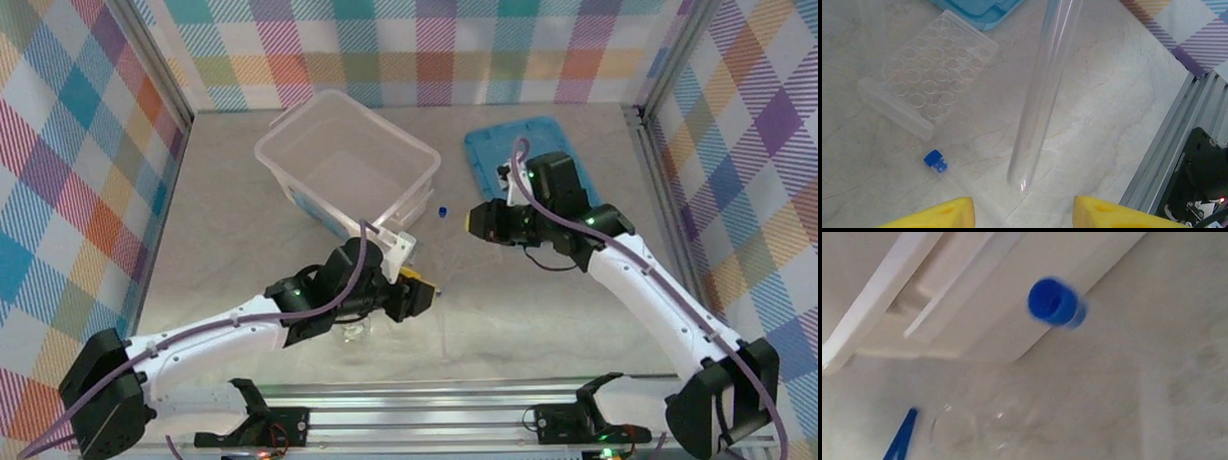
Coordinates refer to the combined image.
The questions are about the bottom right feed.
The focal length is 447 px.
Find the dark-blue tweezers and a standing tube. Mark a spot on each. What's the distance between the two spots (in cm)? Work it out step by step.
Dark-blue tweezers: at (895, 449), depth ≈ 45.5 cm
Standing tube: at (1056, 302), depth ≈ 15.2 cm
Difference in the image plane ≈ 15.0 cm
Depth difference = 45.5 - 15.2 = 30.3 cm
Straight-line distance = √(difference in the image plane² + depth difference²) = √(15.0² + 30.3²) = 33.8 cm
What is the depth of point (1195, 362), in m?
0.273
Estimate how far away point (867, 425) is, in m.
0.497
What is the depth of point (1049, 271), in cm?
27.6
